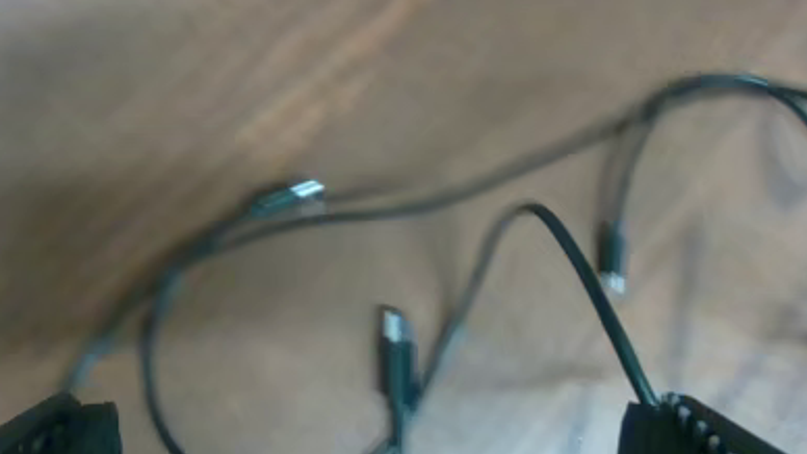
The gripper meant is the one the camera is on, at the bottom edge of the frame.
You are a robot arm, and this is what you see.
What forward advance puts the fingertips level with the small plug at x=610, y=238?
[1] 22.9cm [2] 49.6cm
1

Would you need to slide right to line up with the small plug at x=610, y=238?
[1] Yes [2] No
1

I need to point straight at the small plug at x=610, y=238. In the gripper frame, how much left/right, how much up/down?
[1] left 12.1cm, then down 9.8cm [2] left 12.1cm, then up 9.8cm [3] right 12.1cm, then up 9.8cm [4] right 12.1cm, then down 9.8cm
4

